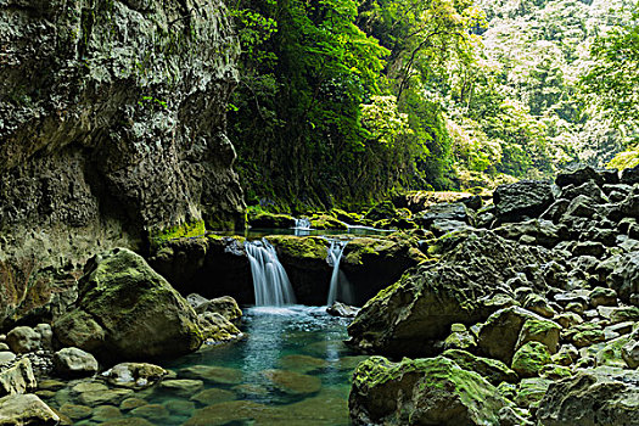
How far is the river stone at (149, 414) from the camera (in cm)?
449.6
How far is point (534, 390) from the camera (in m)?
3.736
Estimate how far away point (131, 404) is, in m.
4.684
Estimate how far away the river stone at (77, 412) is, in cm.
443.4
